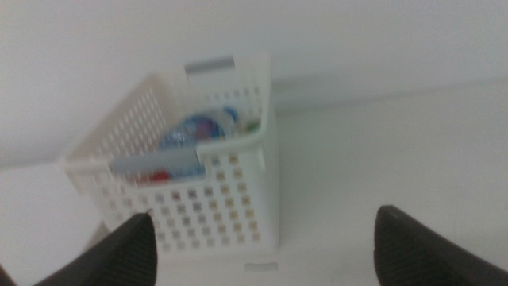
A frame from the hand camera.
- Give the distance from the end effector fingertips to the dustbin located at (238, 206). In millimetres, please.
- 203 mm
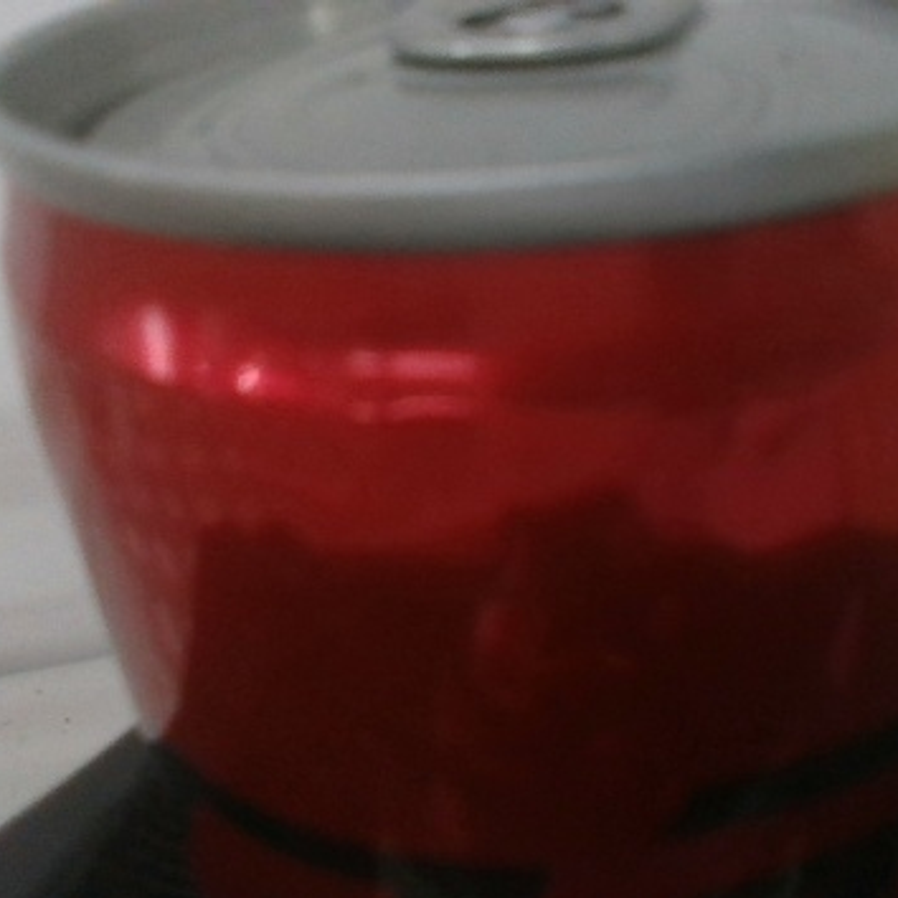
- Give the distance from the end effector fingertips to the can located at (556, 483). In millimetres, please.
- 153 mm
